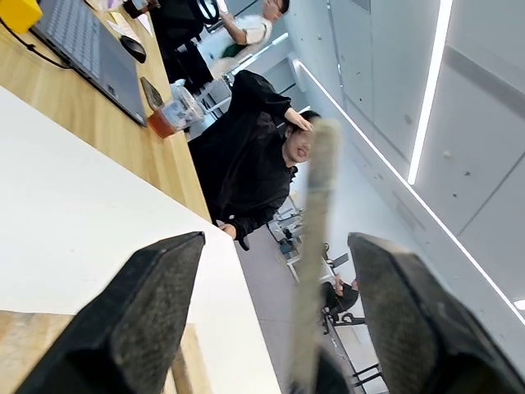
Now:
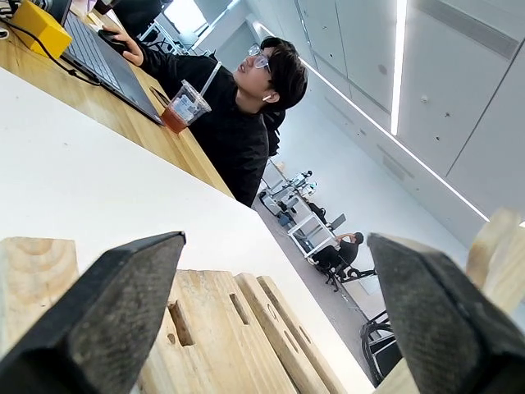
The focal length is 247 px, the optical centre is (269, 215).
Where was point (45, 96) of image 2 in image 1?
out of view
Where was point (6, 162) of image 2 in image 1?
out of view
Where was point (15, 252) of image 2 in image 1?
out of view
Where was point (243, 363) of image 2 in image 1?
out of view
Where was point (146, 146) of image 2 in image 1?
[100, 140]
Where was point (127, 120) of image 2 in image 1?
[90, 110]
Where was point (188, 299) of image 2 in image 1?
out of view
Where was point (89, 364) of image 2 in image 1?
on the gripper
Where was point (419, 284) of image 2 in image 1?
on the gripper
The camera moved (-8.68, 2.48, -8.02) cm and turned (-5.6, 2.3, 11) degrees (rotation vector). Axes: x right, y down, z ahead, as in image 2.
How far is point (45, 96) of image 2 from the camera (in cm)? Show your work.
Same point in image 1: out of view, so can't triangulate
Estimated depth ~ 29.4 cm
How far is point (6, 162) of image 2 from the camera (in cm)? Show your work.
Same point in image 1: out of view, so can't triangulate
Estimated depth ~ 19.6 cm
